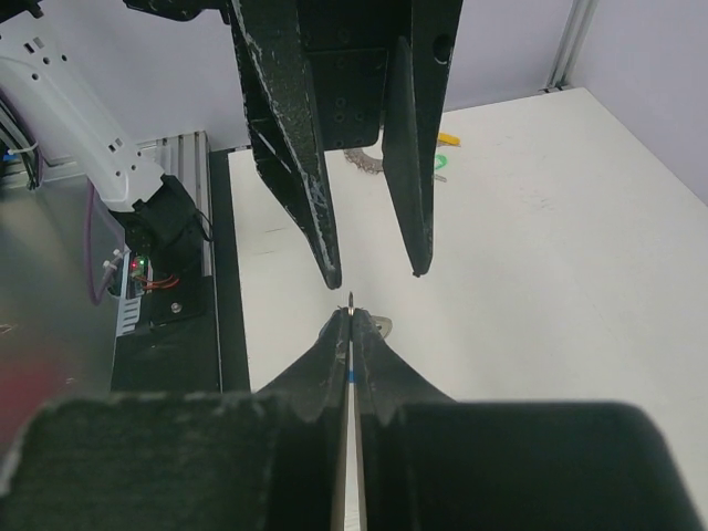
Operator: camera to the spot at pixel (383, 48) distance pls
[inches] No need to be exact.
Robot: 7 inches, roughly.
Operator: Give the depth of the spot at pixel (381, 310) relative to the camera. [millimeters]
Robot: Looks like 564 millimeters.
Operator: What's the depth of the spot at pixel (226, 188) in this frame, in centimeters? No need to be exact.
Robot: About 72 centimeters.
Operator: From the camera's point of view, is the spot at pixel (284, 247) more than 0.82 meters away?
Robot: Nope.
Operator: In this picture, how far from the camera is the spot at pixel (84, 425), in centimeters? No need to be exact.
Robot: Somewhere near 3 centimeters.
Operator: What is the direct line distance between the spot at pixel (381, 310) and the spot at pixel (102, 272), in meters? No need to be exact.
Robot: It's about 0.41 meters.
